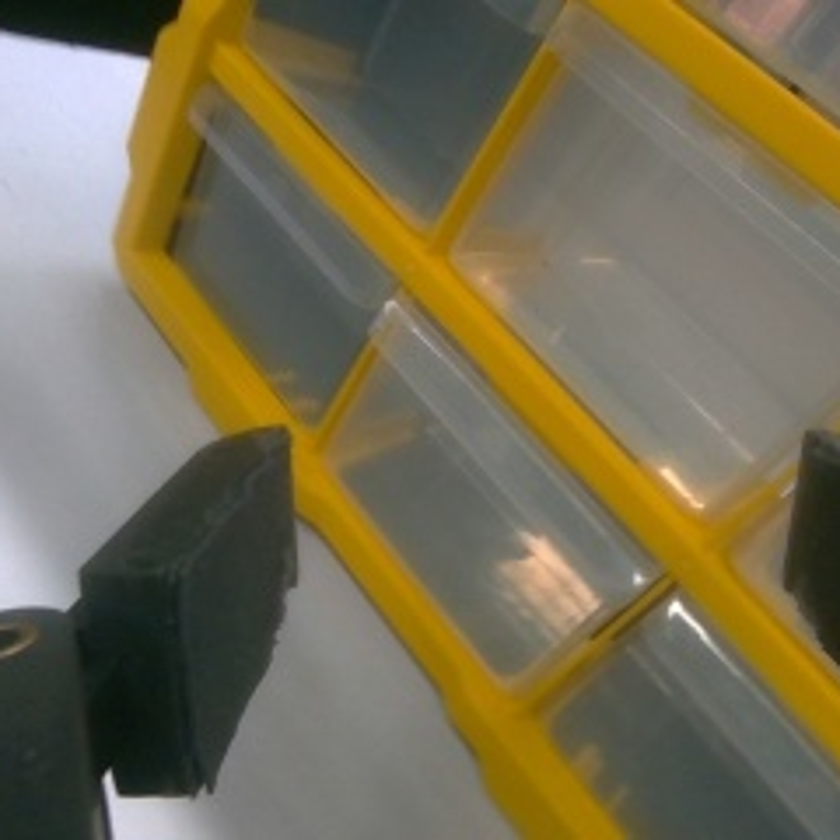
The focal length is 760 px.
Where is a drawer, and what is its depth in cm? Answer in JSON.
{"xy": [705, 302], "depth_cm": 19.8}
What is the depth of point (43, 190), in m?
0.350
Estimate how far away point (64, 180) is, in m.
0.363
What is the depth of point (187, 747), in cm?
6.7
